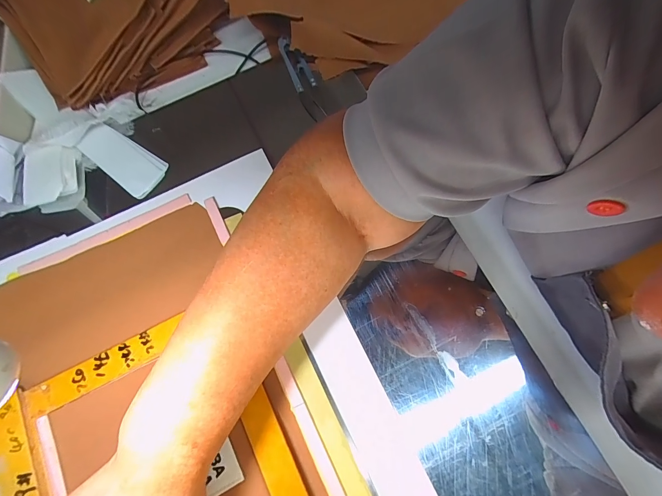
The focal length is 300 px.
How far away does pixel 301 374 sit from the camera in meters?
0.250

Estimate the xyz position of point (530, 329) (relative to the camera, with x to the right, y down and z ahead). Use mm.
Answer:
(179, 73, 271)

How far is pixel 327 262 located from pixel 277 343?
67 mm

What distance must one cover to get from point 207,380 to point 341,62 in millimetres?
326

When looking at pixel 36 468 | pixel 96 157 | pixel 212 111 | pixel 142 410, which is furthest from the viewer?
pixel 212 111

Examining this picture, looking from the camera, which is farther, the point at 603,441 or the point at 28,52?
the point at 28,52

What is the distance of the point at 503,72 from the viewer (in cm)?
14.4

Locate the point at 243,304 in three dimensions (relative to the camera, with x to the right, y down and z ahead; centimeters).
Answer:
(-5.8, 3.8, 20.0)

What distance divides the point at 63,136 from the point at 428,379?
40.1cm

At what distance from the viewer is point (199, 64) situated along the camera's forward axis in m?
0.354

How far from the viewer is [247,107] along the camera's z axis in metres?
0.356

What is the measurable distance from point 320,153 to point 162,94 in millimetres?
251

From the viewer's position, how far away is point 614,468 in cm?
24.6

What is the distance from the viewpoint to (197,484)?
19.0cm

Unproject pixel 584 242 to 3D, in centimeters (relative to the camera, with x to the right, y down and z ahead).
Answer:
(17.0, -0.4, 20.4)

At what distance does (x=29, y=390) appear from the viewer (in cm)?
24.8

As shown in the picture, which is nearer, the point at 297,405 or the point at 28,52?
the point at 297,405

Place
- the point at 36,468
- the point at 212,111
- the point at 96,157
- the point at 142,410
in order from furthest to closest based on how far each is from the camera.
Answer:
the point at 212,111 → the point at 96,157 → the point at 36,468 → the point at 142,410

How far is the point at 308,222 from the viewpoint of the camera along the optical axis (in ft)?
0.671

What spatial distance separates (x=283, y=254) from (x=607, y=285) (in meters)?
0.210

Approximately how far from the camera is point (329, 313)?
26.1 cm

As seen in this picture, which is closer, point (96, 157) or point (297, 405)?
point (297, 405)

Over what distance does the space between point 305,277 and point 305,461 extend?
14.5 centimetres
